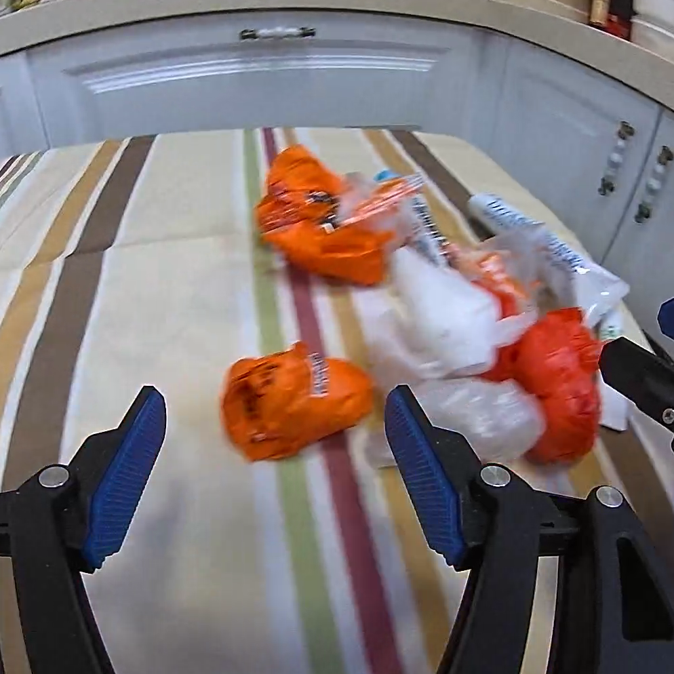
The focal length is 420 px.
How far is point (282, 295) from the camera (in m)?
0.234
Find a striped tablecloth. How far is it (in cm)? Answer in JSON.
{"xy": [3, 293], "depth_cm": 23.6}
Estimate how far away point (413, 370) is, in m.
0.145
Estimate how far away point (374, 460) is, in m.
0.160
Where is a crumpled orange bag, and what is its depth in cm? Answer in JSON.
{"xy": [295, 405], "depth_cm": 14.5}
